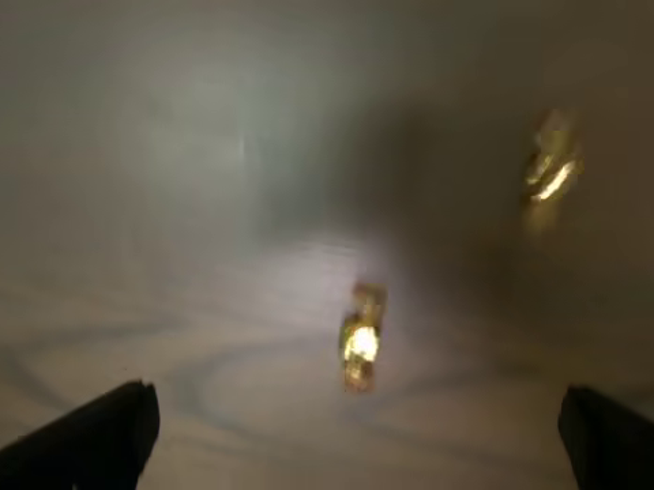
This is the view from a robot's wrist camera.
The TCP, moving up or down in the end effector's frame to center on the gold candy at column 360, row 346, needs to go 9 cm down.
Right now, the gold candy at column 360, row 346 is 14 cm from the gripper tips.
